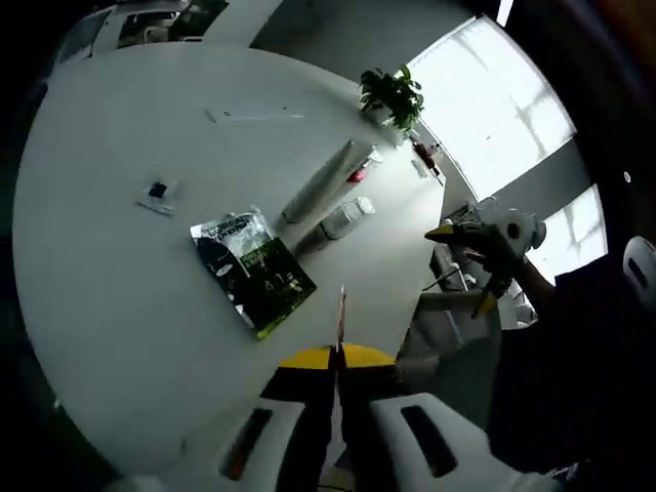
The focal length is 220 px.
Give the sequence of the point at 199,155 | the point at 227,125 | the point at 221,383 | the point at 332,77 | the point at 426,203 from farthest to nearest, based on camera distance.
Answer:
the point at 332,77 > the point at 426,203 > the point at 227,125 > the point at 199,155 > the point at 221,383

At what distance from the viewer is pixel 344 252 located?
1.276 feet

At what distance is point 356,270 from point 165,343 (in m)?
0.322

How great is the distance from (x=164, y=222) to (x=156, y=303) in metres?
0.101

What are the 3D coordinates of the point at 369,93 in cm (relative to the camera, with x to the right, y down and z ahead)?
(18.0, -73.2, 84.2)

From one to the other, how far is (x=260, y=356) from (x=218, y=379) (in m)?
0.060

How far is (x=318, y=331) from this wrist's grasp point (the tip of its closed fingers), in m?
0.174

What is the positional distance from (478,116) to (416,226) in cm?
212.2

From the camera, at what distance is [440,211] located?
0.983 meters

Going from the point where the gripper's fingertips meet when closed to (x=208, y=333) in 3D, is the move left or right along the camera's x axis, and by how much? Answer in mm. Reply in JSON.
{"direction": "left", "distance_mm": 132}

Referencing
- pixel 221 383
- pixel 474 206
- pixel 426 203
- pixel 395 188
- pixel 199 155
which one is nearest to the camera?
pixel 221 383

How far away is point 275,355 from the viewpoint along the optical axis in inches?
9.09

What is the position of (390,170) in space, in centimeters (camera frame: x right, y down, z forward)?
(21.7, -28.3, 75.8)

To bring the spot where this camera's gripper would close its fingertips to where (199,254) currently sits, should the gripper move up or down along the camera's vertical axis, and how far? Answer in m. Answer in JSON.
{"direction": "up", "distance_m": 0.040}

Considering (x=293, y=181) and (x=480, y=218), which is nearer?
(x=293, y=181)

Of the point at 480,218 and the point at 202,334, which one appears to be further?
the point at 480,218

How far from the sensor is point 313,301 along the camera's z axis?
0.301m

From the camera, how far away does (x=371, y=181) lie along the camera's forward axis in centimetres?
60.0

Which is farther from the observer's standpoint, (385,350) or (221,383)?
(385,350)

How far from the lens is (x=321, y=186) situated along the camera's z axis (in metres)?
0.241

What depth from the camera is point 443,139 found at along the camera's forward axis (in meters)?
2.002

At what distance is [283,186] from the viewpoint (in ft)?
1.203

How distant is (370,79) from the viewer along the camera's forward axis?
0.807m

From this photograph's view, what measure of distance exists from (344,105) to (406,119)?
0.307 m

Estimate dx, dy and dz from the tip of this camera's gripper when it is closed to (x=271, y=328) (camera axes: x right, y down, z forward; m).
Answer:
(-0.071, 0.049, 0.118)

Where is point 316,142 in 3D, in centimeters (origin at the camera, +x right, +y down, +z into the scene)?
(-4.1, -26.4, 51.0)

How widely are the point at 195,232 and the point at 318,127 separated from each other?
1.600 ft
